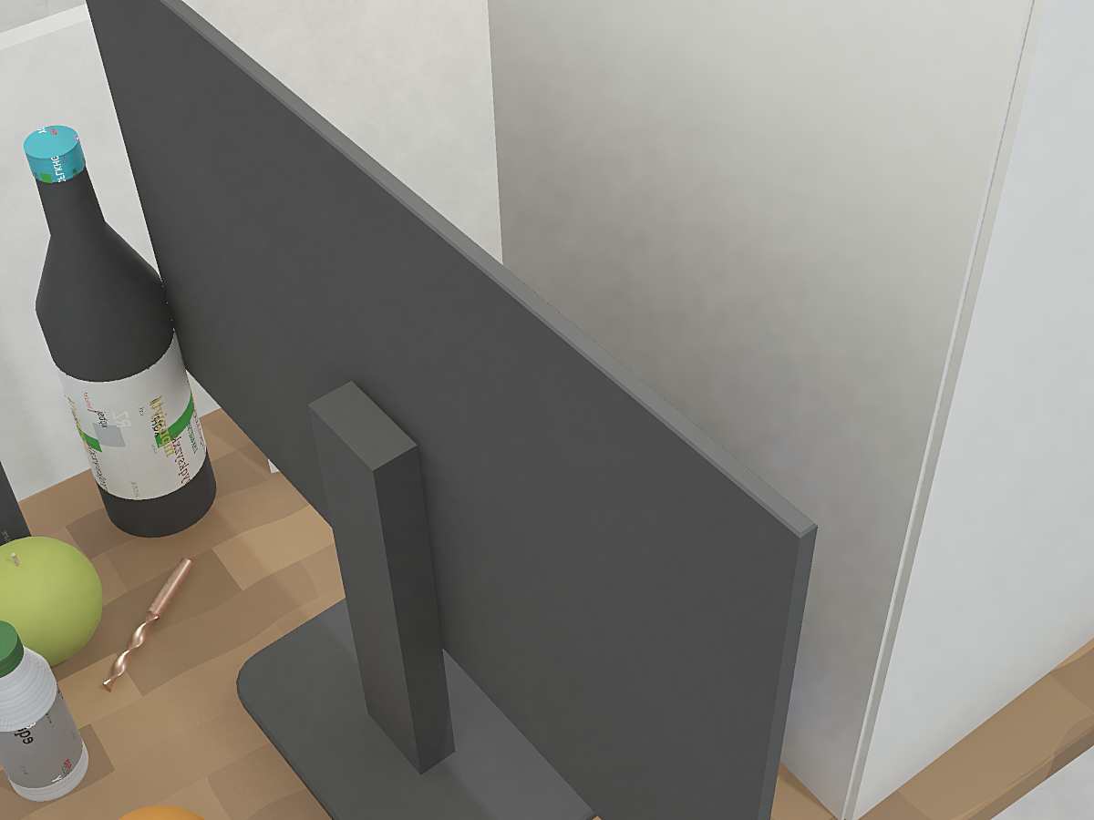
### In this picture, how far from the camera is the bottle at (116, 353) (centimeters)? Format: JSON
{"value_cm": 93.1}

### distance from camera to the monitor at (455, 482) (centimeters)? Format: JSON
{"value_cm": 71.5}

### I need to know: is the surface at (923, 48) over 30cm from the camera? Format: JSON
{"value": true}

